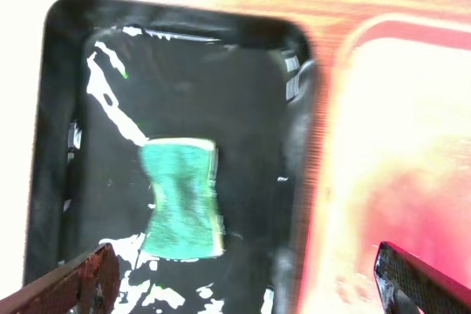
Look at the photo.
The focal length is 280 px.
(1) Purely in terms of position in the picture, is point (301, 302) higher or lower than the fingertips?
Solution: lower
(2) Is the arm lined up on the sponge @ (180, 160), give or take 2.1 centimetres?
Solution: no
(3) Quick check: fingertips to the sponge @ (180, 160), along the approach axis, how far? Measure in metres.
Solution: 0.111 metres
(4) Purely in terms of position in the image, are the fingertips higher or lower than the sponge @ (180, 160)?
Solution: lower
